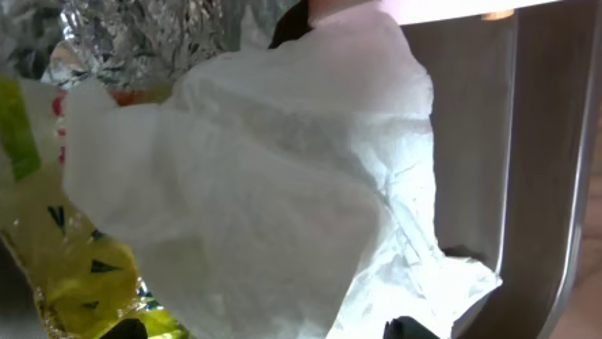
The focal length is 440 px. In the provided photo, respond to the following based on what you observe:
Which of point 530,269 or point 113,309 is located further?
point 530,269

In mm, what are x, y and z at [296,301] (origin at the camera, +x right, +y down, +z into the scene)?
(-1, 26, 86)

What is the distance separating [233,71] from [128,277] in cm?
4.5

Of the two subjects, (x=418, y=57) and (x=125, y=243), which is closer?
(x=125, y=243)

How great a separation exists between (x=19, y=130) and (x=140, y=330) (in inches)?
1.76

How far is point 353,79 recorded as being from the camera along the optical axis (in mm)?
85

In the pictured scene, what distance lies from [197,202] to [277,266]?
20 mm

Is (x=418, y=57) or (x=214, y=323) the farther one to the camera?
(x=418, y=57)

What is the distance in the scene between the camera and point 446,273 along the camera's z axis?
13.3cm

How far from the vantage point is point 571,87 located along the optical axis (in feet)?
0.410

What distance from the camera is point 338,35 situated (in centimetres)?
8.6

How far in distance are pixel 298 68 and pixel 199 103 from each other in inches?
0.77

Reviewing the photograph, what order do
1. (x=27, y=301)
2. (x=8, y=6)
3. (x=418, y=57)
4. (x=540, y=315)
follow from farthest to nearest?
1. (x=540, y=315)
2. (x=418, y=57)
3. (x=27, y=301)
4. (x=8, y=6)

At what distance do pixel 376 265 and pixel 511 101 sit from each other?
6.6cm

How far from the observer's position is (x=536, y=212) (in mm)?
138

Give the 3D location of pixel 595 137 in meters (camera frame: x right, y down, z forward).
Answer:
(0.090, -0.010, 0.141)

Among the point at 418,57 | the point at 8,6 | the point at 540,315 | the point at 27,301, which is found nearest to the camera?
the point at 8,6

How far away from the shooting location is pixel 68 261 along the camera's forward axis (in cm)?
8.0

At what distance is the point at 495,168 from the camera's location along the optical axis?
0.135 meters

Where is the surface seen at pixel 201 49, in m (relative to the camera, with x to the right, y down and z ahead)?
(-0.021, -0.025, 0.092)

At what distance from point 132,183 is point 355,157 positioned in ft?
0.141

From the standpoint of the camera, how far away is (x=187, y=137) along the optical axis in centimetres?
7.5

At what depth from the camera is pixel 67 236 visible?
7.8 centimetres
